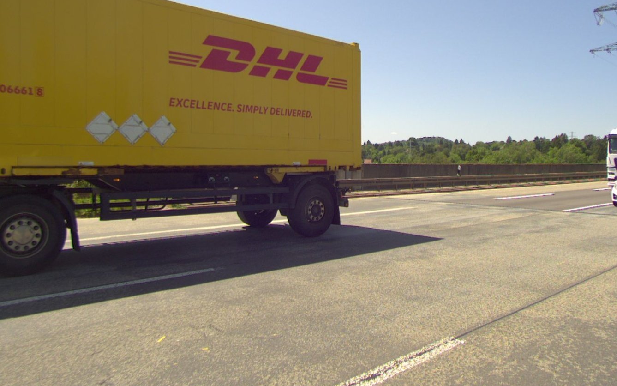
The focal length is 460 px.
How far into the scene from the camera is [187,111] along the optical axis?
24.5 ft

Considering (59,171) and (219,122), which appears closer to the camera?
(59,171)

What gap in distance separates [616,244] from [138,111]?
846 cm

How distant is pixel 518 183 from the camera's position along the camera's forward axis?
98.5 ft

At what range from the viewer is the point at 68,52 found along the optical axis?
6.29m

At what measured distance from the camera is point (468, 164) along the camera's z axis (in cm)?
2849

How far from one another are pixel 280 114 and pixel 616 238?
6912 mm

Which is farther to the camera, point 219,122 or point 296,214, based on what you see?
point 296,214

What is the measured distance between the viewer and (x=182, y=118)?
24.4 ft

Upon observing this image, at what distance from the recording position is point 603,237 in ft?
29.5

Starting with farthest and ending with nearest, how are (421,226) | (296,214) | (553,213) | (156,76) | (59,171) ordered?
(553,213) → (421,226) → (296,214) → (156,76) → (59,171)

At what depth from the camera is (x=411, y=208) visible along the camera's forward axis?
15036 millimetres

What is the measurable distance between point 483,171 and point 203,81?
25.7 meters

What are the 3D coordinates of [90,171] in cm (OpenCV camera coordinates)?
(-317, -31, 669)

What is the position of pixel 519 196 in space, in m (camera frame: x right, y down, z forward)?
(9.32, 0.14, 20.22)

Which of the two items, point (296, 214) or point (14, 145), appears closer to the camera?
point (14, 145)

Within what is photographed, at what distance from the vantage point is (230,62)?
26.1 ft

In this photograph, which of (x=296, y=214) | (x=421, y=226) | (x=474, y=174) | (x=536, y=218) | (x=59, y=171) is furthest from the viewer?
(x=474, y=174)

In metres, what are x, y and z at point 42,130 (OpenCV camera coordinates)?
(-3.59, -0.82, 6.18)

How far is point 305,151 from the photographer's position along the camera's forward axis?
912cm

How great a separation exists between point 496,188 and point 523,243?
64.1 ft

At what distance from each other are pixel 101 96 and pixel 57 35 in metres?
0.94

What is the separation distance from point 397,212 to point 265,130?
257 inches
